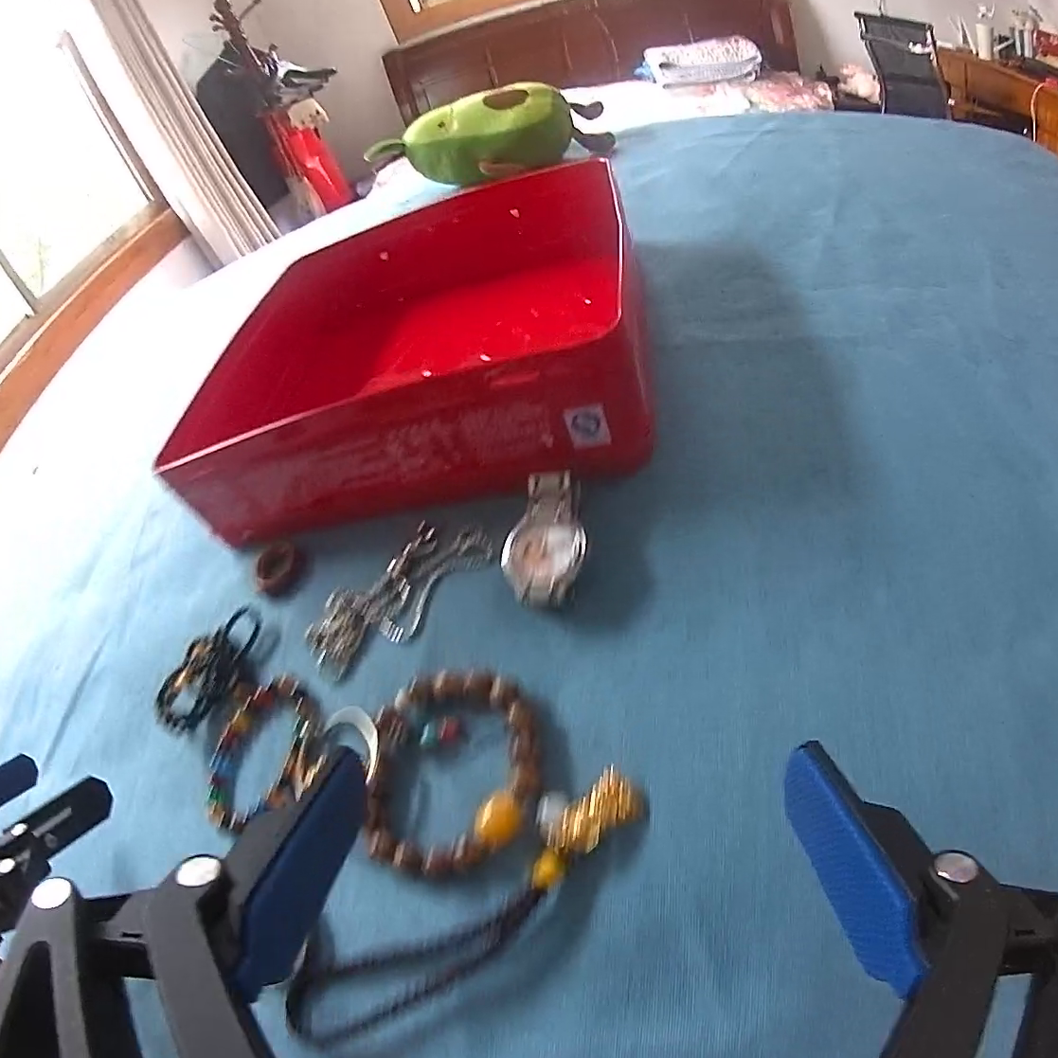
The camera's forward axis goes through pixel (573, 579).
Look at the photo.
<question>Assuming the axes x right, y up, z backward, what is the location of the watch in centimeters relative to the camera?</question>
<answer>-1.2, 1.4, -21.2</answer>
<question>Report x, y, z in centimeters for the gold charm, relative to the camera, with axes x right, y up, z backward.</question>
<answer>1.3, -6.5, -17.2</answer>
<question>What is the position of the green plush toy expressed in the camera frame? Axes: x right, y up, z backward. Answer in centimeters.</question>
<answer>-6.6, 46.9, -45.3</answer>
